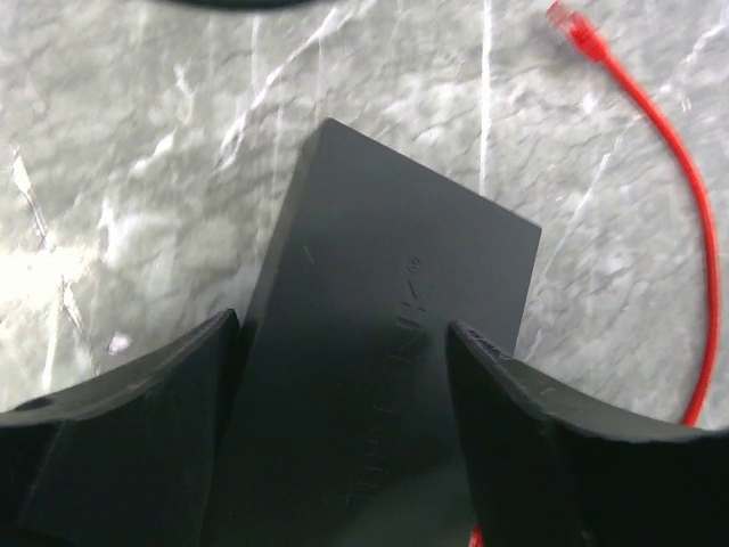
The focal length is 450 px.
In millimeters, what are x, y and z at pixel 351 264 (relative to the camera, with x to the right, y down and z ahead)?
(-4, -4, 148)

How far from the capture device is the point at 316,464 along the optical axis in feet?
0.453

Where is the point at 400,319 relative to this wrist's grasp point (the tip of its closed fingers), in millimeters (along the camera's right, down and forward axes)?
(19, -3, 4)

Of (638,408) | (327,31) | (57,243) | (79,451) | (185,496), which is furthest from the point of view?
(638,408)

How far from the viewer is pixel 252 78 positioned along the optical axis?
0.525 feet

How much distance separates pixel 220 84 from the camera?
0.155 meters

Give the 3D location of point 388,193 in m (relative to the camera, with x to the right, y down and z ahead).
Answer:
(0.009, -0.029, 0.157)

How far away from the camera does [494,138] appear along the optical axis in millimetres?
206

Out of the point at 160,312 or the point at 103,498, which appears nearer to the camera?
the point at 103,498

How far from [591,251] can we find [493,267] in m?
0.091

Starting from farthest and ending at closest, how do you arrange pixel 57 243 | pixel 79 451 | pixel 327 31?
1. pixel 327 31
2. pixel 57 243
3. pixel 79 451

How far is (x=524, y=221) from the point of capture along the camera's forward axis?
0.180 m

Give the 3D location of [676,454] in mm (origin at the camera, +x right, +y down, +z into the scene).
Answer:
(32, 18, 44)

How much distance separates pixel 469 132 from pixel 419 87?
0.101ft

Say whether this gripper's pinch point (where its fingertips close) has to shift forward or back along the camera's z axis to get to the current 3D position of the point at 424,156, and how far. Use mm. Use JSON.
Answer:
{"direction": "forward", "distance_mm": 40}

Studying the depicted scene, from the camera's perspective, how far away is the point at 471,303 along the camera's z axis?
0.544ft

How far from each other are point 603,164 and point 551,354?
0.107 metres

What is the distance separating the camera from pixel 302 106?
16.8 cm

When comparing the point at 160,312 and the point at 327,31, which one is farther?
the point at 327,31

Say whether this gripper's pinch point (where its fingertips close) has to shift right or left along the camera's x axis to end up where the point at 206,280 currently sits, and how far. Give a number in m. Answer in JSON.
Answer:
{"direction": "left", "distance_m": 0.047}

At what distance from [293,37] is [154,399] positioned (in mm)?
140

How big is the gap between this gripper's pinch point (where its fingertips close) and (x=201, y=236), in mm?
58

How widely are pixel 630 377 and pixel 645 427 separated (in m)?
0.206

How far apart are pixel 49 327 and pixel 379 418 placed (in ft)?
0.346

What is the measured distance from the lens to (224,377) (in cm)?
13.2

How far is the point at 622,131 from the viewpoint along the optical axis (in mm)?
245

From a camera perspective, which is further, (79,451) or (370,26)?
(370,26)
